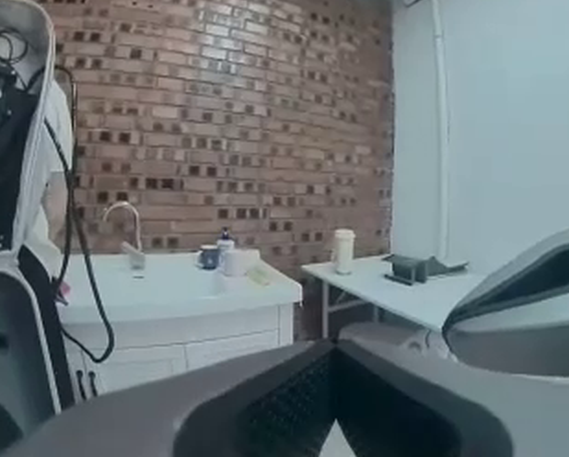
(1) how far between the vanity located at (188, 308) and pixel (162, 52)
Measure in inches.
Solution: 42.6 in.
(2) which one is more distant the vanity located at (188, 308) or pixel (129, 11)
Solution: Pixel (129, 11).
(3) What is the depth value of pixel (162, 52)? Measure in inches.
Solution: 42.9 in.
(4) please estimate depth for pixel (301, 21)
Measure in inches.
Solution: 51.6 in.
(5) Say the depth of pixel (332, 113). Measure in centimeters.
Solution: 144.5 cm.
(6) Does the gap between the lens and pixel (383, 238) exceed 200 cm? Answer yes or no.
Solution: No.
